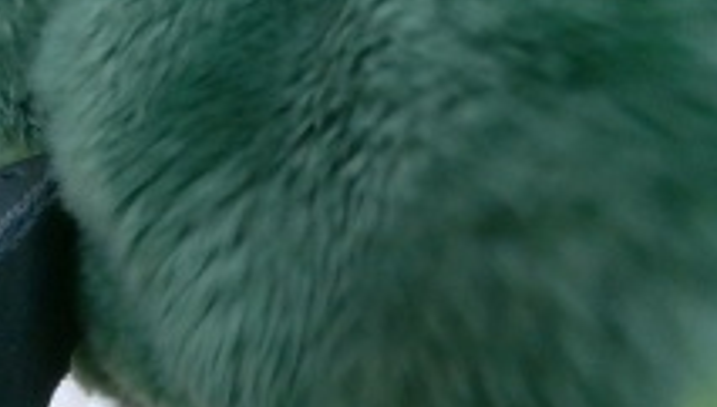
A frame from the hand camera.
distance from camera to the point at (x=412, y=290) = 6.0 cm
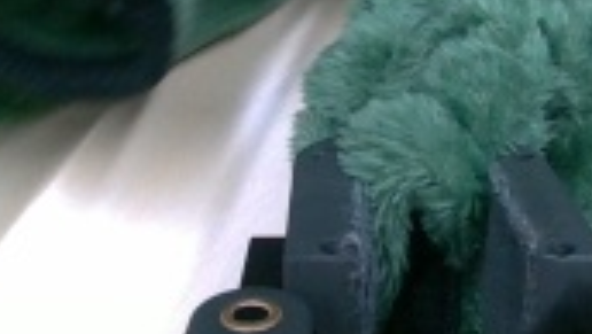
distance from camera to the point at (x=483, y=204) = 8.4 cm
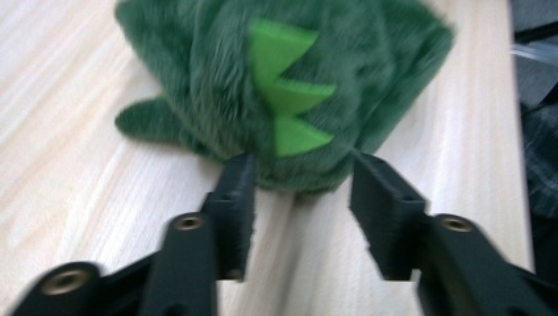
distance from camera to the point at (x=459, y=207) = 15.8 cm
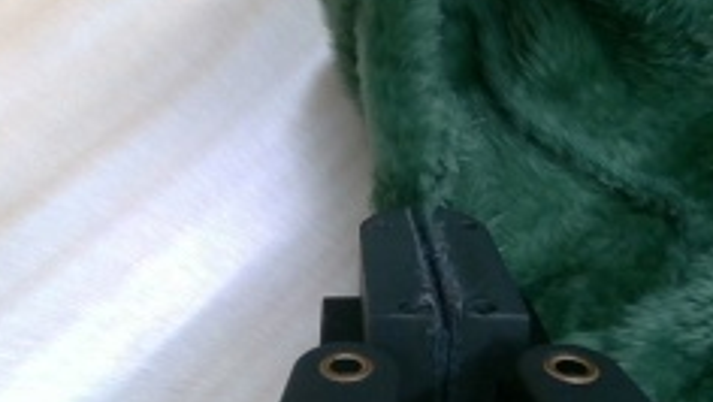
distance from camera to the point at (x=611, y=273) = 12.5 cm
